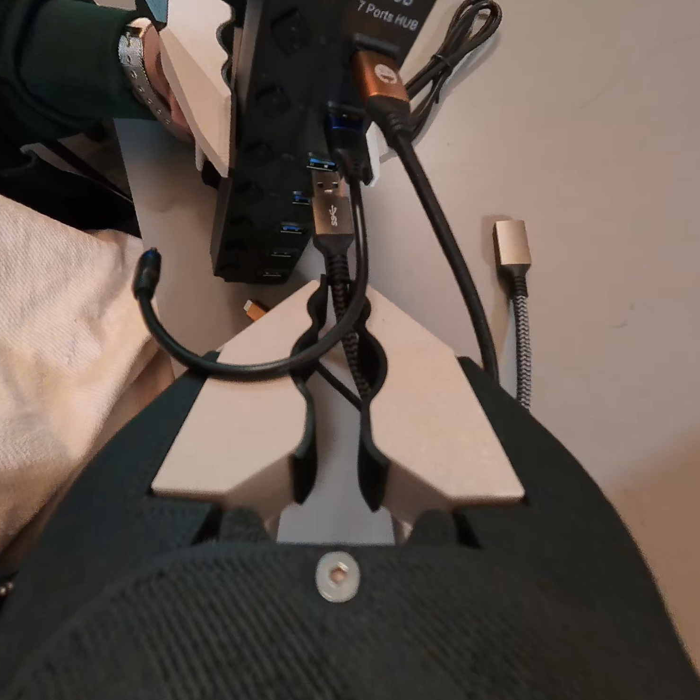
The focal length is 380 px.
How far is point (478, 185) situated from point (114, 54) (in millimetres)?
246

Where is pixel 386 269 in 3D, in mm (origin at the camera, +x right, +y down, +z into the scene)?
(22, -51, 228)

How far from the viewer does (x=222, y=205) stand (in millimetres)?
165

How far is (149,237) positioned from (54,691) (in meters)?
0.280

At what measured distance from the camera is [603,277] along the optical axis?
0.203m

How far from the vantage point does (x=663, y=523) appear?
17.8 cm

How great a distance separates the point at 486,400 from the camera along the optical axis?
0.084 m

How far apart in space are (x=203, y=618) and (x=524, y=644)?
38 mm

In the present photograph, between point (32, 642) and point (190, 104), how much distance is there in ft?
0.478

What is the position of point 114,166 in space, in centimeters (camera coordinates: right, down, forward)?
(-84.8, -66.8, 127.9)

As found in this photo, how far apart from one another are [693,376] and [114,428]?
0.322m

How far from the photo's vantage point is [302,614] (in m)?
0.050

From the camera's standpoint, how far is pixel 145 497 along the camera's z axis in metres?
0.065

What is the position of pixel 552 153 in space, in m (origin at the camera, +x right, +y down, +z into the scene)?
(0.122, -0.121, 0.222)

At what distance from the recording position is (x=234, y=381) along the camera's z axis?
0.286 ft

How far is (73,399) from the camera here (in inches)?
8.97

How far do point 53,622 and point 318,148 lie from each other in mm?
138

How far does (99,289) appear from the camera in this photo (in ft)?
0.879
